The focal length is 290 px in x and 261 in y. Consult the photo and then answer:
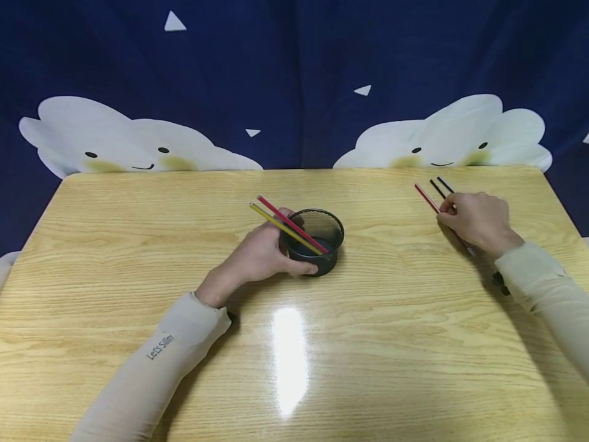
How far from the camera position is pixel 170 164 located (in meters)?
0.616

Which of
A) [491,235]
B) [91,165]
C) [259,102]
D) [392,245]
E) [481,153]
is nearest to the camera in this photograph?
[491,235]

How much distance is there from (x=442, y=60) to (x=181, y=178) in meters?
0.509

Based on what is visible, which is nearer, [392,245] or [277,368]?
[277,368]

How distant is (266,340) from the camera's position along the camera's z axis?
0.437 metres

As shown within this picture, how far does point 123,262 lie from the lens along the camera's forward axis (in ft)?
1.717

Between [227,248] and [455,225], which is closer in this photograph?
[455,225]

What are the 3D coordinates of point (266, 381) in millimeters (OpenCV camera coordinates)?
(-38, 244, 405)

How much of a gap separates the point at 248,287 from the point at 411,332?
262 millimetres

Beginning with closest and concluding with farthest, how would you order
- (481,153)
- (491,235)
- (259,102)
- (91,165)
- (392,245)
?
(491,235) → (259,102) → (392,245) → (481,153) → (91,165)

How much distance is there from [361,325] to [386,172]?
1.116ft

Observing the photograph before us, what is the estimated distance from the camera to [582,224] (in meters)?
0.493

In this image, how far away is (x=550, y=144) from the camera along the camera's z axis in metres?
0.525

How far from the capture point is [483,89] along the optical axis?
416 millimetres

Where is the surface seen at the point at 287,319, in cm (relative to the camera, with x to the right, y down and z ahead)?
(-1.0, 16.6, 45.0)

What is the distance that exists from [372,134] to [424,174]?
162mm

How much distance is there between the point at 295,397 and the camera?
1.300ft

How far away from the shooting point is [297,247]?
471mm

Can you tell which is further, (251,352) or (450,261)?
(450,261)

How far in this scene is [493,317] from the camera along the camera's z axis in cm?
42.9

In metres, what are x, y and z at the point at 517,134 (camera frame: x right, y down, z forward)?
(0.410, -0.177, 0.514)

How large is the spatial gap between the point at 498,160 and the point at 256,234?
0.523 metres

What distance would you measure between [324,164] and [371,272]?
26.2 centimetres
